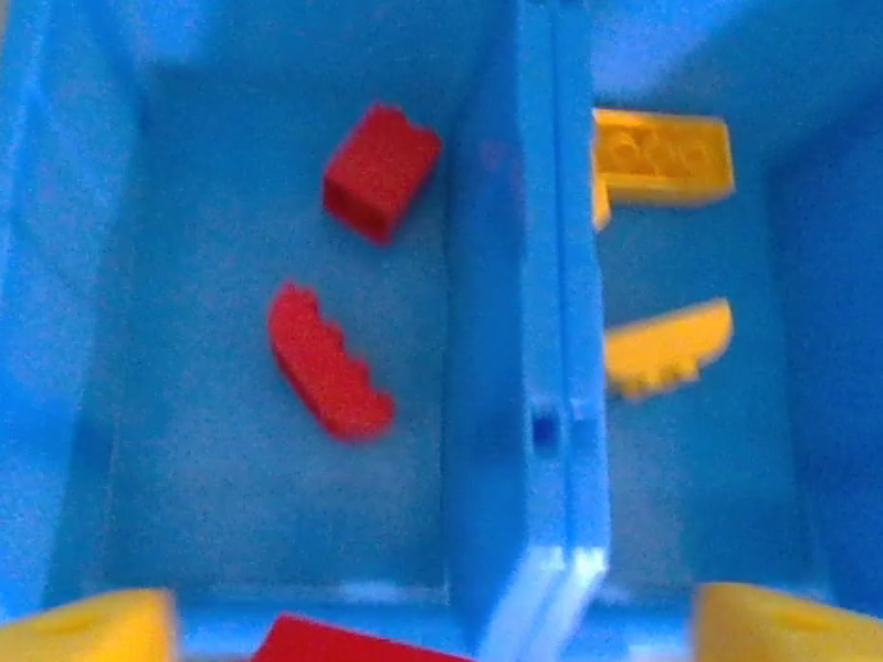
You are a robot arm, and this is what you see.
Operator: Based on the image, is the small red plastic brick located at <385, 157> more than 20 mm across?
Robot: Yes
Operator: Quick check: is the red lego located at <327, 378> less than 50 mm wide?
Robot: Yes
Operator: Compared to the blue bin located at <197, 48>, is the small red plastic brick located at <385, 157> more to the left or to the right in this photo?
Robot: Right
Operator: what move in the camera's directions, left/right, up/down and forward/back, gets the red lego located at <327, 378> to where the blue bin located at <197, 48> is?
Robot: 52 mm left, then 125 mm up, then 15 mm forward
